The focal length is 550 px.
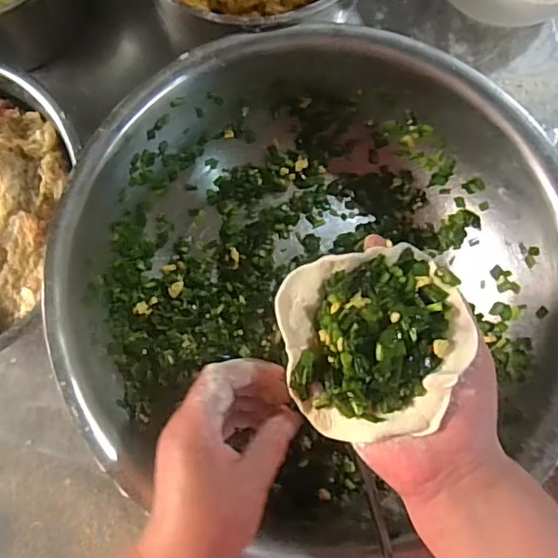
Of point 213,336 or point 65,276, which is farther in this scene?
point 213,336

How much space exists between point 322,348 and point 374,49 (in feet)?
0.82

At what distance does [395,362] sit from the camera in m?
0.31

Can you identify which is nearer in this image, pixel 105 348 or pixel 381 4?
pixel 105 348

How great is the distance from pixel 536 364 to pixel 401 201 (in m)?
0.17

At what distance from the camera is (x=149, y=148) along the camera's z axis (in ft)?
1.44

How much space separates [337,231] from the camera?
0.52 m

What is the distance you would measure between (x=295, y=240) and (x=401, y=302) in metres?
0.21

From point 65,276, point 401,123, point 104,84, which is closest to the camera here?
point 65,276

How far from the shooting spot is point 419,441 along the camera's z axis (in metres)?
0.32

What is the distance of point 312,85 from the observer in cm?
47.0

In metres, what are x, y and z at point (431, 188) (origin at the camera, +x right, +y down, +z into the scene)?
(0.131, -0.081, 0.505)

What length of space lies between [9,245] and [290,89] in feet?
0.89

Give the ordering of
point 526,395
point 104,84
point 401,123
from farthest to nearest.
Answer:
point 104,84 → point 401,123 → point 526,395

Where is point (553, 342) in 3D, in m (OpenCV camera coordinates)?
(0.197, 0.045, 0.438)

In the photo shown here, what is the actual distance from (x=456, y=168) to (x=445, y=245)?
6.9 centimetres

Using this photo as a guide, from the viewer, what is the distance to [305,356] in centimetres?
32.4

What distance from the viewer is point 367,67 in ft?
1.48

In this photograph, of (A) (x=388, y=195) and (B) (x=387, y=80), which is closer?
(B) (x=387, y=80)

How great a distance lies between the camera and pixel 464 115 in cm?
44.9

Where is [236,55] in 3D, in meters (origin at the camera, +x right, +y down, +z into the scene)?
(-0.033, -0.171, 0.415)

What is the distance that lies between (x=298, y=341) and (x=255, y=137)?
24.0 centimetres

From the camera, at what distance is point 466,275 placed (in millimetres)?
508
